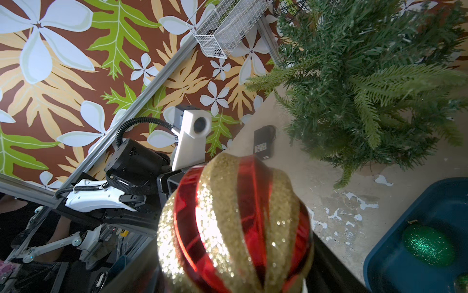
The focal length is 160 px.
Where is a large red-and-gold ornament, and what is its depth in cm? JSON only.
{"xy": [234, 233], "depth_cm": 5.9}
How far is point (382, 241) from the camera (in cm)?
28.4
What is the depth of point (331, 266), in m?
0.069
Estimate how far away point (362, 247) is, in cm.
34.2
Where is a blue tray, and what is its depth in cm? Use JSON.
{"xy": [394, 271], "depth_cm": 29.8}
